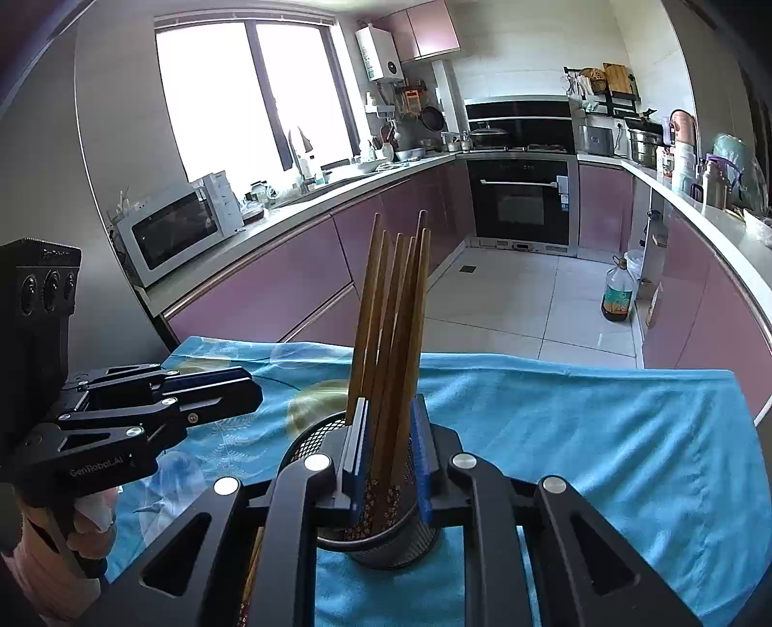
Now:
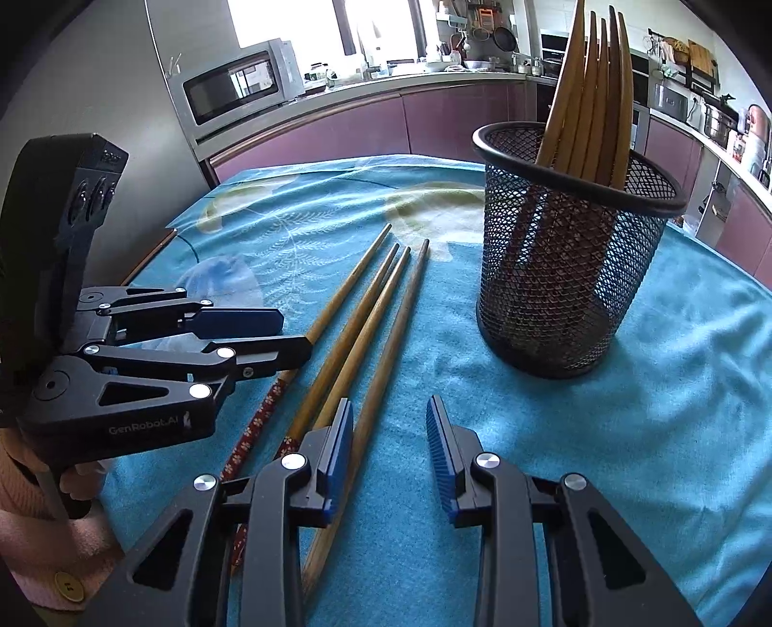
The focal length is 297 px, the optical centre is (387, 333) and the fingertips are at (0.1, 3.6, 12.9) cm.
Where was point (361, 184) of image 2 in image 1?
[273, 383]
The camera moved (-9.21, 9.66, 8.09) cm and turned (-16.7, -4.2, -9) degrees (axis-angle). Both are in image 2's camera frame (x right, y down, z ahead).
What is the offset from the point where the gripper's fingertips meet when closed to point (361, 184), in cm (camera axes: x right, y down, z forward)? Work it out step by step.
In image 1: (273, 383)
Lens distortion: too large to triangulate
Depth ≈ 28.7 cm
Right of the camera ≈ -2.7 cm
Down from the camera ≈ -16.0 cm
Offset = (right, down, depth) - fingertips = (-2.7, -16.0, 28.7) - (0.1, 3.6, 12.9) = (-2.8, -19.6, 15.8) cm
Between the fingers? no
